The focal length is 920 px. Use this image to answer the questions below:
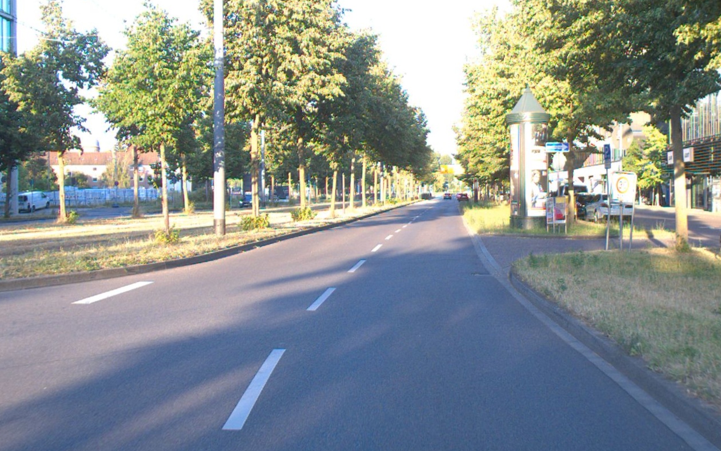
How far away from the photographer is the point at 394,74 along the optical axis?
199 feet

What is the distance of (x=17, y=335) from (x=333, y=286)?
20.2ft

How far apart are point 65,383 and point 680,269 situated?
1183cm

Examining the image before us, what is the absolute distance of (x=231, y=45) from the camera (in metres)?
31.1

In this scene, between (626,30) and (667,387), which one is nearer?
(667,387)

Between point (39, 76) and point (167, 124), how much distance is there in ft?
71.2

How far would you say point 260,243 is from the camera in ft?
83.2

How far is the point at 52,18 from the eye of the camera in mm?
43425

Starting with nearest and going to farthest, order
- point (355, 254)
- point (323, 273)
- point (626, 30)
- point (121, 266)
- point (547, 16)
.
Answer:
point (121, 266) < point (323, 273) < point (626, 30) < point (547, 16) < point (355, 254)

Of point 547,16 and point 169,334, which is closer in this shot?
point 169,334

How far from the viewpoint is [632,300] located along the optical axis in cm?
1130

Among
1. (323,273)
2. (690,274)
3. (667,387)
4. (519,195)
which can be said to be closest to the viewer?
(667,387)

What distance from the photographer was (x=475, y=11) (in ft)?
137

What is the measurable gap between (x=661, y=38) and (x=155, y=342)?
43.7 feet

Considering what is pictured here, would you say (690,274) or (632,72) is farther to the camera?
(632,72)

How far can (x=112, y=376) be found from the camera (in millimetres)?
7720

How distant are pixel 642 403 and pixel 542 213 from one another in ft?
96.5

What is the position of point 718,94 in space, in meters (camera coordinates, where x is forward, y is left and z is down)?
(18.74, -7.40, -2.58)

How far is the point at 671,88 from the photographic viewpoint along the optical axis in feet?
62.8

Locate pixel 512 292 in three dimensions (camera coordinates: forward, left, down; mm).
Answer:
(14569, -2412, 1015)

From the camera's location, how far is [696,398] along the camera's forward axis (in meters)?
6.23

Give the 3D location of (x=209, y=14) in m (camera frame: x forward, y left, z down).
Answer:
(30.07, 4.94, -6.56)

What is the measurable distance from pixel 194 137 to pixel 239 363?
5629 cm
